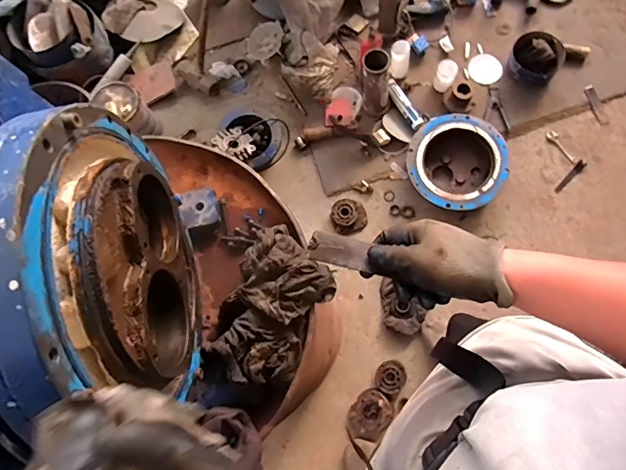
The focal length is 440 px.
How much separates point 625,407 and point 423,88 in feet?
5.646

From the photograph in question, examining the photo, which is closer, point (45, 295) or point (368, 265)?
point (45, 295)

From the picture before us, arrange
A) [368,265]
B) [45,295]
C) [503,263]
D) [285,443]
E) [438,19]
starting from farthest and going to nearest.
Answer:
1. [438,19]
2. [285,443]
3. [368,265]
4. [503,263]
5. [45,295]

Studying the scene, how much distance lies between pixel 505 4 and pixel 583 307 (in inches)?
79.96

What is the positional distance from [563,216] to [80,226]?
5.537 feet

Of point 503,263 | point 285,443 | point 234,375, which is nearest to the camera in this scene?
point 503,263

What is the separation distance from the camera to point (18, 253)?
0.333 metres

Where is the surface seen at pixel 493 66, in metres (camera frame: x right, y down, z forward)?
(0.785, -0.728, 1.835)

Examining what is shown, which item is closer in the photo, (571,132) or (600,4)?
(571,132)

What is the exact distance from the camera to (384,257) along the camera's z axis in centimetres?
46.8

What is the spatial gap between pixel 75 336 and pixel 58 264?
0.064 m

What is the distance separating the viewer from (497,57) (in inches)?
73.07

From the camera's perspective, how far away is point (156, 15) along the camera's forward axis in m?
2.037

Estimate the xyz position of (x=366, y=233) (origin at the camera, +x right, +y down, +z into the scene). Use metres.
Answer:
(0.208, -0.009, 1.662)

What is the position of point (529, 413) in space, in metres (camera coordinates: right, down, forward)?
(0.179, 0.147, 0.359)

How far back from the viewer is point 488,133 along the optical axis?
1622mm

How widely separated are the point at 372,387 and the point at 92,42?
173.7cm

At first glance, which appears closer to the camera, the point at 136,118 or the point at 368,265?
the point at 368,265

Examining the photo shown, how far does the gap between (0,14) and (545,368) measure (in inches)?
88.68

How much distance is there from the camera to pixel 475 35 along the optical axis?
191.3 centimetres

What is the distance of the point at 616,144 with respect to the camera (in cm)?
172.2

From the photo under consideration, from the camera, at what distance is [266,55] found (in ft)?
6.238

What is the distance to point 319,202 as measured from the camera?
1.716 metres
